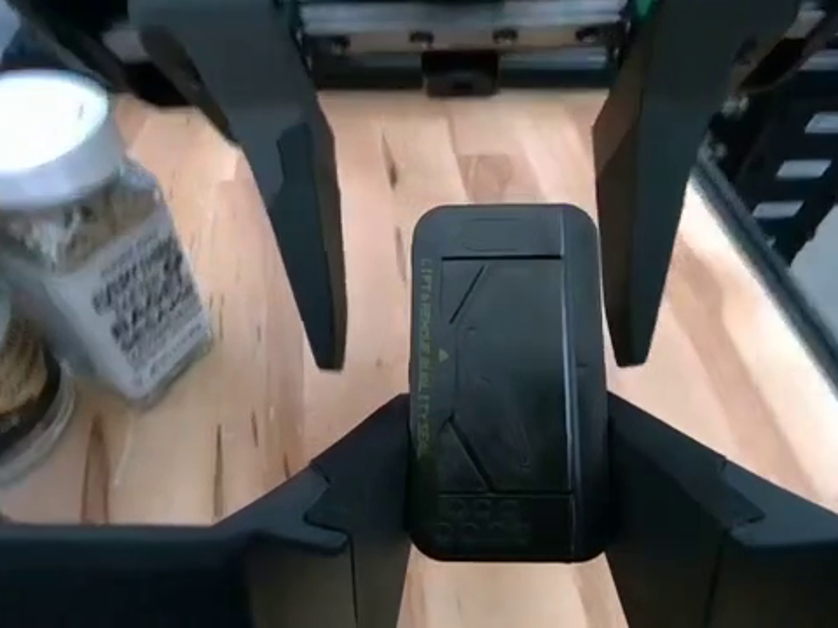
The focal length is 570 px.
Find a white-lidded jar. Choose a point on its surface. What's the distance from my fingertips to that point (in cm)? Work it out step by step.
Where the fingertips would meet: at (505, 418), depth ≈ 11.0 cm
White-lidded jar: at (61, 215), depth ≈ 15.0 cm
Ahead = object depth − fingertip depth = 15.0 − 11.0 = 4.0 cm
Right of the fingertips ≈ -11.5 cm
Down from the fingertips ≈ -4.7 cm
Total distance = √(ahead² + right² + down²) = √(4.0² + (-11.5)² + (-4.7)²) = 13.1 cm
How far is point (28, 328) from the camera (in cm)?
18.1
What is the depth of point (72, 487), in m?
0.194
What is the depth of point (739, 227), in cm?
31.7
